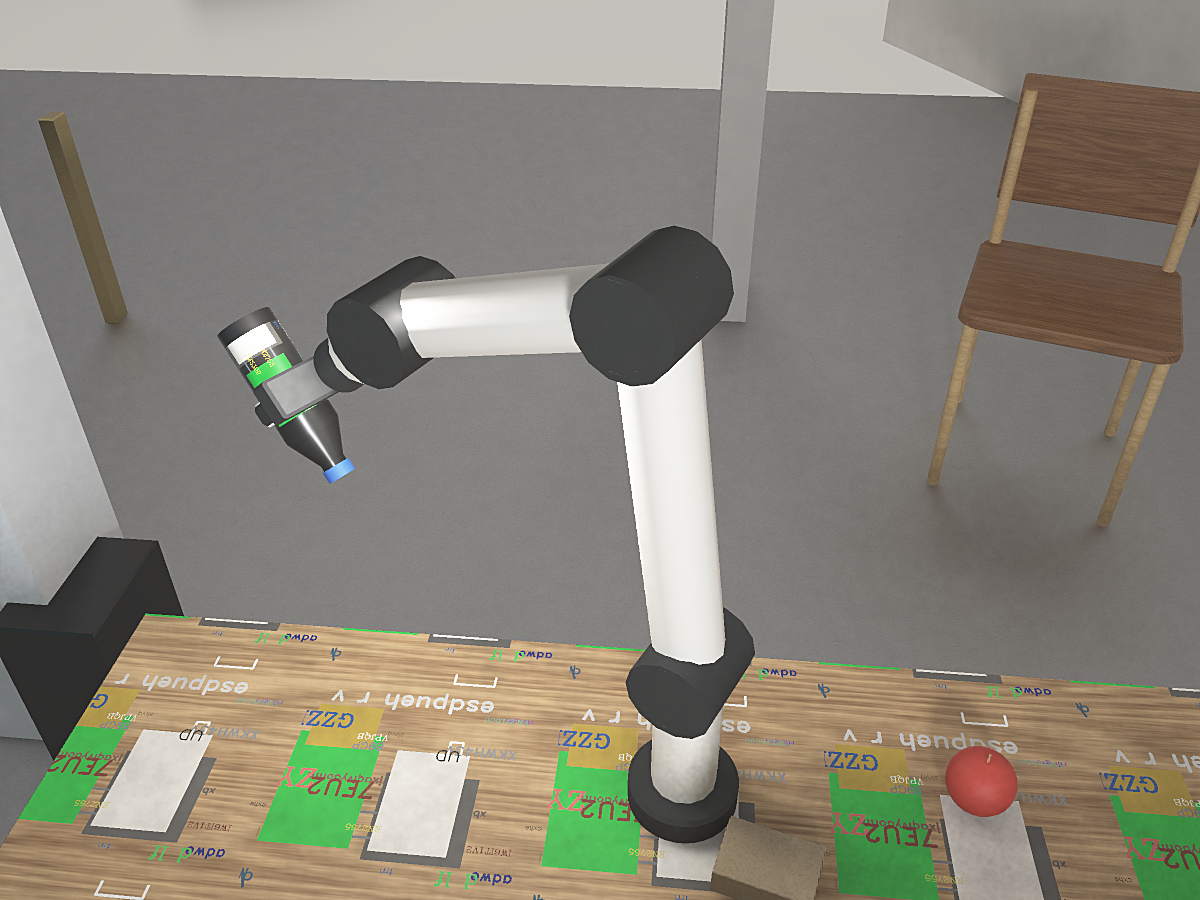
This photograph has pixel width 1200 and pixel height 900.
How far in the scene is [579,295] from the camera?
714 mm

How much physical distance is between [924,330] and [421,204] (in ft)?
6.10

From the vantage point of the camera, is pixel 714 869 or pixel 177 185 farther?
pixel 177 185

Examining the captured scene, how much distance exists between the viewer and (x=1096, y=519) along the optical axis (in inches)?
93.18

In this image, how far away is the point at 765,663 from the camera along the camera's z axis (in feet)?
3.91

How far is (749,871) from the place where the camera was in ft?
3.12

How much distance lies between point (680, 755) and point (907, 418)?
191.1cm

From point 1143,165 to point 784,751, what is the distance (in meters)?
1.80

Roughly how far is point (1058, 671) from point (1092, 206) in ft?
3.50

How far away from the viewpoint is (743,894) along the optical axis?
3.127 feet

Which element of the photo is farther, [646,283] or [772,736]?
[772,736]

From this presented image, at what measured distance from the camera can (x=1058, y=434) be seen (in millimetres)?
2632

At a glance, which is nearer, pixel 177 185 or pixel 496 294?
pixel 496 294

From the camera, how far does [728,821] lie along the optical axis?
1.02 meters

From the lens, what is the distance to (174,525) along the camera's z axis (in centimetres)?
236.3

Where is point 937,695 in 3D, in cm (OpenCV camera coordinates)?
(37.6, 27.4, 115.4)

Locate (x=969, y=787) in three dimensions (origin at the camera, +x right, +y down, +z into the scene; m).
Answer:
(0.358, 0.327, 1.002)
